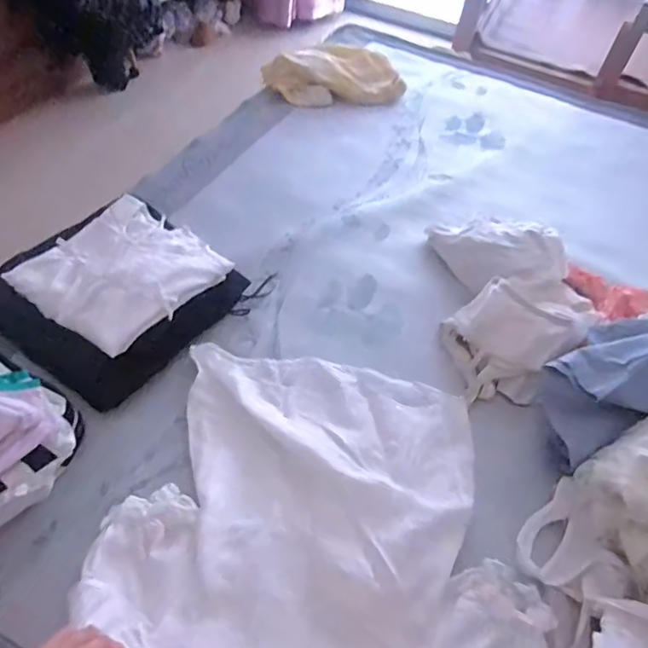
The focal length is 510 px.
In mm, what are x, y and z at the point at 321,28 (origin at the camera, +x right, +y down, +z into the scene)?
(-15, -1476, 2525)

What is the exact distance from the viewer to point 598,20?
2.250m

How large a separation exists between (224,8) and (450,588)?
262.5cm

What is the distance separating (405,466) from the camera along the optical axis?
0.684 metres

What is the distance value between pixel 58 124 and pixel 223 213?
1283 mm

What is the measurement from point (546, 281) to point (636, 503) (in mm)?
397

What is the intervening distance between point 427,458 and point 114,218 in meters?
0.634

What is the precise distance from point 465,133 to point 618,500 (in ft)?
3.133

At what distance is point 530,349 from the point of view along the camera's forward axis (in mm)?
791

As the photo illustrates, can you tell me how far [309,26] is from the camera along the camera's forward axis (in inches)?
98.76

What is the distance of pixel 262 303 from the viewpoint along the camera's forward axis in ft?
2.878

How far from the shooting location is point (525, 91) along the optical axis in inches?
56.07

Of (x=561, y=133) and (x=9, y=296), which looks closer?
(x=9, y=296)

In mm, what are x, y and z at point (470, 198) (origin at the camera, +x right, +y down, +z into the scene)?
(325, -280, 1124)

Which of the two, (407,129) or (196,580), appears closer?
(196,580)

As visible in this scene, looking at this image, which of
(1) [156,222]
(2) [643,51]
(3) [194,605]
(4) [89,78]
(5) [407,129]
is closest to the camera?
(3) [194,605]

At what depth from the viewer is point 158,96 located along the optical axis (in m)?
2.058

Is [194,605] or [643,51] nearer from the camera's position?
[194,605]

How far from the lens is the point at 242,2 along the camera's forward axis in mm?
2468

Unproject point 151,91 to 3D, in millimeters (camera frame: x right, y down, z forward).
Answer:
(-703, -946, 2059)

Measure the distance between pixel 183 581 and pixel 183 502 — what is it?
9.0cm

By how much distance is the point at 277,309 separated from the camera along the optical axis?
2.869 ft

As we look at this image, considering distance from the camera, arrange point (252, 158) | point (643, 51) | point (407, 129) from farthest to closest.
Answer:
point (643, 51) → point (407, 129) → point (252, 158)
